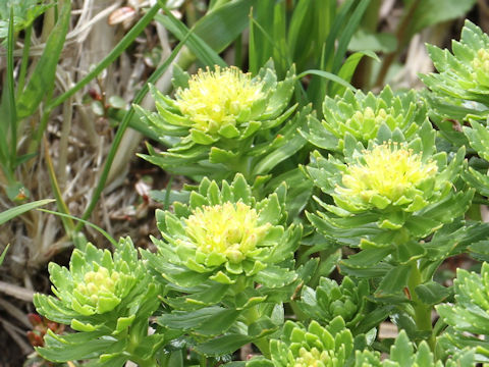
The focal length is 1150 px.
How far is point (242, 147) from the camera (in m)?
0.346
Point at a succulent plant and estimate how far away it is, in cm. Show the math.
Location: (225, 122)
Endpoints: (154, 130), (309, 112)
Size in pixels = √((309 − 154)² + (130 − 112)²) = 156 px
Real size ≈ 4.7 cm
Depth = focal length × real size ÷ size in pixels = 1150 × 4.7 ÷ 156 = 34.6 cm
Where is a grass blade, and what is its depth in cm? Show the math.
Location: (123, 128)
Endpoints: (74, 228), (191, 31)
Size in pixels = √((191 − 74)² + (228 − 31)²) = 229 px
Real size ≈ 7.6 cm
Depth = focal length × real size ÷ size in pixels = 1150 × 7.6 ÷ 229 = 38.2 cm
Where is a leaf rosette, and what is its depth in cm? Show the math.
Location: (388, 190)
Endpoints: (315, 198), (472, 190)
Size in pixels = √((472 − 315)² + (198 − 190)²) = 157 px
Real size ≈ 4.2 cm
Depth = focal length × real size ÷ size in pixels = 1150 × 4.2 ÷ 157 = 30.8 cm
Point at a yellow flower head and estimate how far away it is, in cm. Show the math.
Location: (386, 173)
Endpoints: (336, 189), (435, 163)
Size in pixels = √((435 − 336)² + (189 − 163)²) = 102 px
Real size ≈ 2.7 cm
Depth = focal length × real size ÷ size in pixels = 1150 × 2.7 ÷ 102 = 30.4 cm
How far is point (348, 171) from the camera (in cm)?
30.6
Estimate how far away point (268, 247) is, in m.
0.310
